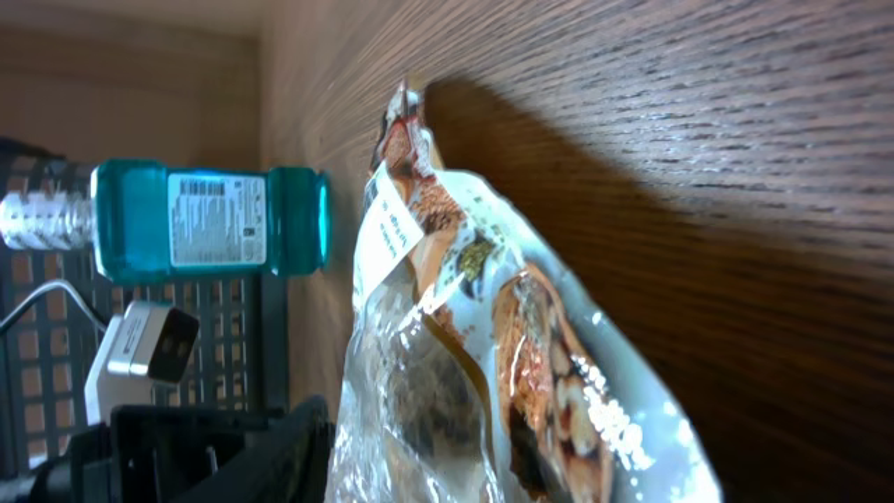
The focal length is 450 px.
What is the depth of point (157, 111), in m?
0.815
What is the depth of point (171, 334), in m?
0.263
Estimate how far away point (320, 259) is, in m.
0.309
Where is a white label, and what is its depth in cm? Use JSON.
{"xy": [215, 201], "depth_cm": 27.7}
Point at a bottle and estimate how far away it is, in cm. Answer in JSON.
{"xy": [193, 221], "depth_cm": 27.2}
